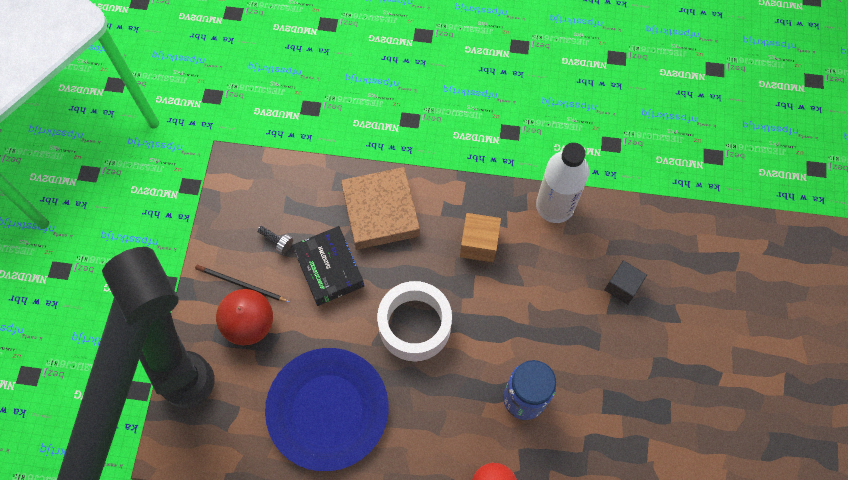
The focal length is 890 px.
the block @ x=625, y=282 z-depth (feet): 4.1
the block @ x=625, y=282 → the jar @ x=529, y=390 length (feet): 0.8
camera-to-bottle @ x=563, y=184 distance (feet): 4.0
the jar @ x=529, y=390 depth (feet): 3.7
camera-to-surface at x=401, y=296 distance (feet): 4.1
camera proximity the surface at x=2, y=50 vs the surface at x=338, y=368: surface at x=338, y=368
